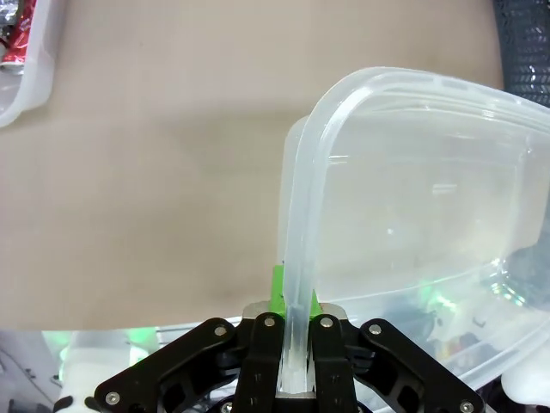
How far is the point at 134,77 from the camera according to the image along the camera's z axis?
28.8 centimetres

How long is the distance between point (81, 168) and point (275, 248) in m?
0.253

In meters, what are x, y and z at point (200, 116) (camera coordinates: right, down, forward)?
(-0.081, -0.102, 0.322)

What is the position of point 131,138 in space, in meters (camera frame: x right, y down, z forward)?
(-0.155, -0.078, 0.305)

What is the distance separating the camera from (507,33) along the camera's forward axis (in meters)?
0.381

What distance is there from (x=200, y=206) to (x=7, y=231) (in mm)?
256

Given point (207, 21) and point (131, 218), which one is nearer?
point (207, 21)

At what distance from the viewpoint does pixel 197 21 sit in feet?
0.947

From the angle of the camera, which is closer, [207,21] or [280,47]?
[207,21]

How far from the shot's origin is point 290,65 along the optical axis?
33.3 cm

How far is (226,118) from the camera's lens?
1.083 feet

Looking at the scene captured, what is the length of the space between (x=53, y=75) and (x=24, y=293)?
27.7 centimetres

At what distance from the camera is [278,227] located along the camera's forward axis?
0.384 meters

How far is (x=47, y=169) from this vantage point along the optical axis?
0.928 feet

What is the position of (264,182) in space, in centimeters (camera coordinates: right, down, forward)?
(-1.3, -3.3, 36.3)

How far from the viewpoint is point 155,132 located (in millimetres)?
312

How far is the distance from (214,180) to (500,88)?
1.751 ft

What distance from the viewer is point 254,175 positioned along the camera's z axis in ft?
1.171

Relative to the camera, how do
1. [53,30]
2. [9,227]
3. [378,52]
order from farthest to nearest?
[378,52]
[9,227]
[53,30]

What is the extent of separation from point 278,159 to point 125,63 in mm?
207

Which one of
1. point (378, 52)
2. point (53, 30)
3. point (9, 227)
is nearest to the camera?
point (53, 30)

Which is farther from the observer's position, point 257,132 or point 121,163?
point 257,132

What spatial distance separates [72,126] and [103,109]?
0.132 ft
